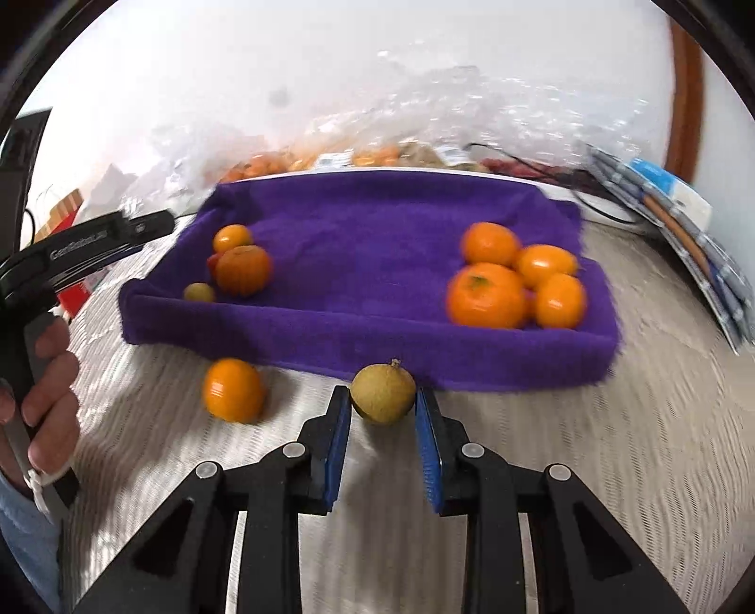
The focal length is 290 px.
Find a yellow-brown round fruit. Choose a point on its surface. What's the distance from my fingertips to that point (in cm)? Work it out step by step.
Where the fingertips would meet: pixel (386, 401), depth ≈ 12.9 cm
Yellow-brown round fruit: pixel (383, 395), depth ≈ 11.0 cm
Ahead = object depth - fingertip depth = 11.0 - 12.9 = -1.9 cm
Right of the fingertips ≈ -0.1 cm
Down from the fingertips ≈ -0.8 cm
Distance = √(ahead² + right² + down²) = √((-1.9)² + (-0.1)² + (-0.8)²) = 2.1 cm
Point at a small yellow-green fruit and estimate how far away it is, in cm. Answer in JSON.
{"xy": [199, 292], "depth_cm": 17.6}
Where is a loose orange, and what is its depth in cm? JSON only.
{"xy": [233, 389], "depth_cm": 12.2}
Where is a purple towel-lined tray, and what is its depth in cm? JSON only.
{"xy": [358, 340], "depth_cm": 13.1}
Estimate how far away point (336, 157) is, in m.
0.338
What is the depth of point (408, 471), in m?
0.116
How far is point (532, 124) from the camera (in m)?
0.297
